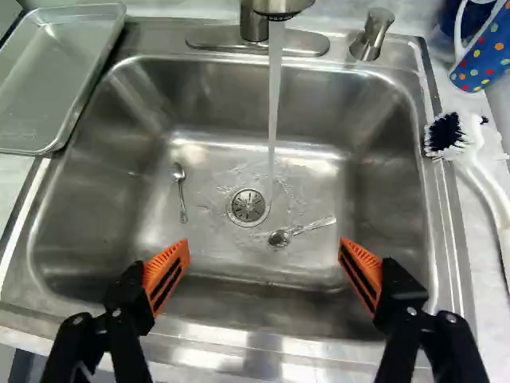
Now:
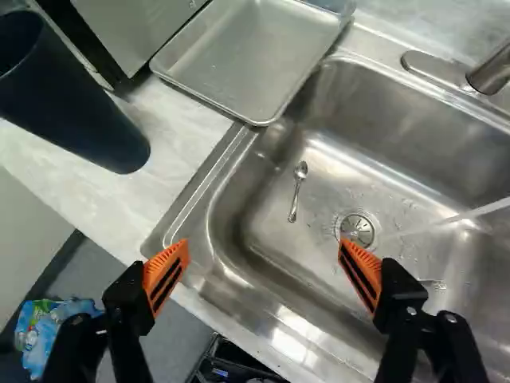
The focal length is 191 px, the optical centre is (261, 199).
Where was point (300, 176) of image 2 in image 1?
[176, 177]
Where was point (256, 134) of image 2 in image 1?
[62, 160]
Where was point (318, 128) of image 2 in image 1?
[172, 127]
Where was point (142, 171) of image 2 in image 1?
out of view
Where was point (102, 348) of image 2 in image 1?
on the gripper
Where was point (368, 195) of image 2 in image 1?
[245, 168]
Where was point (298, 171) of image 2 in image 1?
[174, 173]
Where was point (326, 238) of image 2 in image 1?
[222, 224]
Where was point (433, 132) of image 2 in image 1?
[250, 93]
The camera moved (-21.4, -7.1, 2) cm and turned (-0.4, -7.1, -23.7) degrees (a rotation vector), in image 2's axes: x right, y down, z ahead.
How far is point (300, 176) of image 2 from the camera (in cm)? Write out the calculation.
Same point in image 1: (176, 177)
Lens distortion: small
Corrected for the turn = (176, 177) rotated by (0.4, 7.1, 23.7) degrees = (218, 150)
Parallax in x = 218 - 300 = -82 px
Pixels from centre = 218 - 261 = -43 px
Depth = (focal length × move right - pixels from centre × move ahead) / parallax = (191 × (-21.4) - (-43) × 2) / (-82) = (-4087.4 - (-86)) / (-82) = -4001.4 / (-82) = 48.8 cm
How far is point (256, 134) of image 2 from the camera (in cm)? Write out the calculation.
Same point in image 1: (62, 160)
Lens distortion: too large to triangulate
Estimated depth ≈ 29.6 cm
